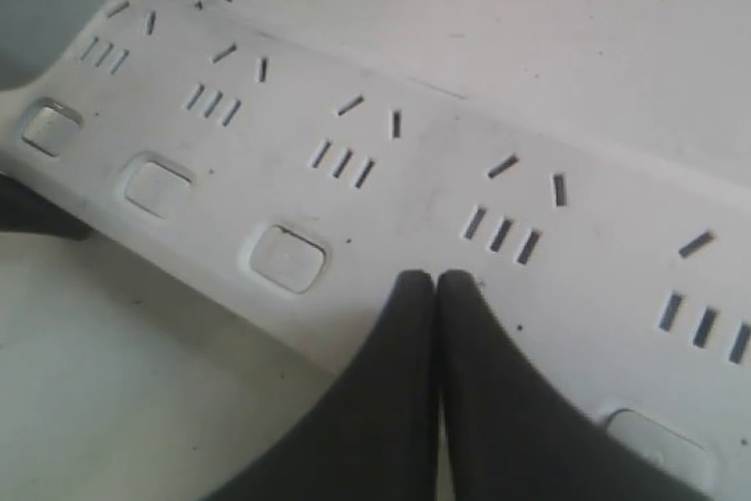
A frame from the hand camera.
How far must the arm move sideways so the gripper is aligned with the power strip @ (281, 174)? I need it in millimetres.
left 29 millimetres
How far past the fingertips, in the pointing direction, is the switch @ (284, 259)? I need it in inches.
roughly 0.6 inches
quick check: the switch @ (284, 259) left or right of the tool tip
left
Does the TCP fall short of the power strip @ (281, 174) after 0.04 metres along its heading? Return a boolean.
false
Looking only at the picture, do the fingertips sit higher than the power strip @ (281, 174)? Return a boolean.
false
